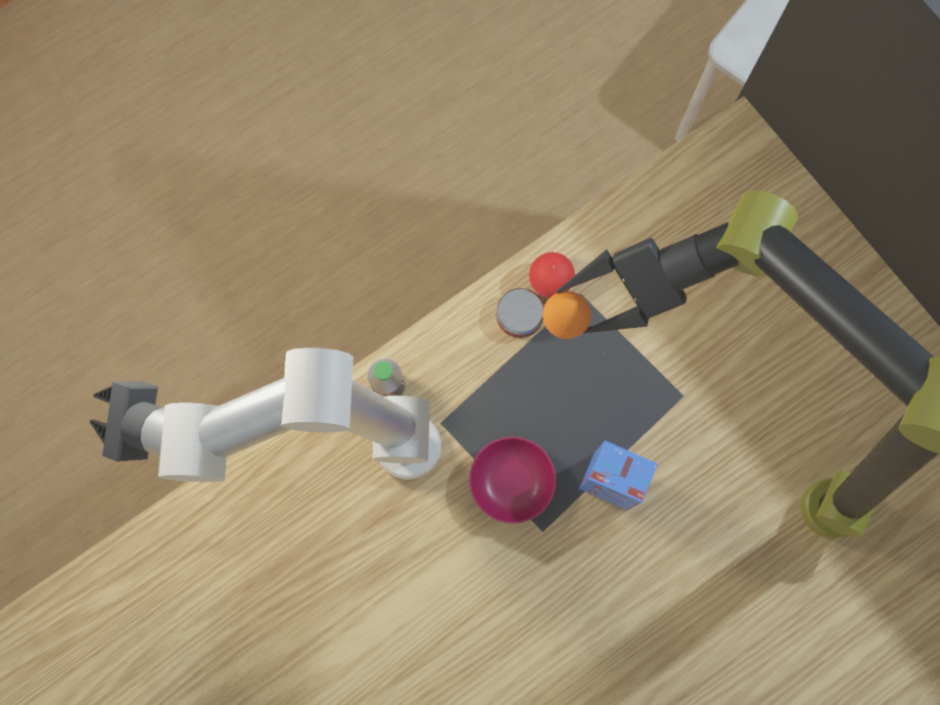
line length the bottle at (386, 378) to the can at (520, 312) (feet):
1
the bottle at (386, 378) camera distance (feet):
6
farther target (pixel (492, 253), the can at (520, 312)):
pixel (492, 253)
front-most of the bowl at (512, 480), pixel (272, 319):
bowl at (512, 480)
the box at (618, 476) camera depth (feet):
5
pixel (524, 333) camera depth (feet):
6
